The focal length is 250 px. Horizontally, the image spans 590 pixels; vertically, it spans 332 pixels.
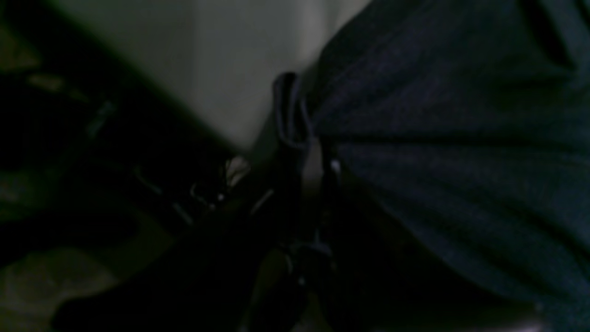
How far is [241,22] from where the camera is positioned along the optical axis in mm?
156

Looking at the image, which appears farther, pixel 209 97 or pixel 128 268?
pixel 128 268

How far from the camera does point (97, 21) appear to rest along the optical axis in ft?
0.463

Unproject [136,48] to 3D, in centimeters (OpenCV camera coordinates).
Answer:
(-9.5, -7.0, 14.5)

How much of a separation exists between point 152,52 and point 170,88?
2.3 cm

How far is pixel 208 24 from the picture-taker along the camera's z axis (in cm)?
15.2

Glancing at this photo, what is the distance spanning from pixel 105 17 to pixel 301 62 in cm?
11.6

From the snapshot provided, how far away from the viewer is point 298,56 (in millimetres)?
162

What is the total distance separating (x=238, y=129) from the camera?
0.154 meters

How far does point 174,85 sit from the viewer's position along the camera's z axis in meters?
0.148

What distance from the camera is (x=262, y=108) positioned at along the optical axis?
0.157m

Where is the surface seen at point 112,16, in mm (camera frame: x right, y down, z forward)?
(-109, -88, 143)

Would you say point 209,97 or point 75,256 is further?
point 75,256

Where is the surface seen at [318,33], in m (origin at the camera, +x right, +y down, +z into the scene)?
(0.012, -0.089, 0.165)

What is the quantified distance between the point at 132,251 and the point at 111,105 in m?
0.462

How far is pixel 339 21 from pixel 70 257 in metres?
1.037

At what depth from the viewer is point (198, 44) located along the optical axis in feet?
0.495

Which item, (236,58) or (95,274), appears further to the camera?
(95,274)

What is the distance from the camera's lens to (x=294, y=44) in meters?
0.162
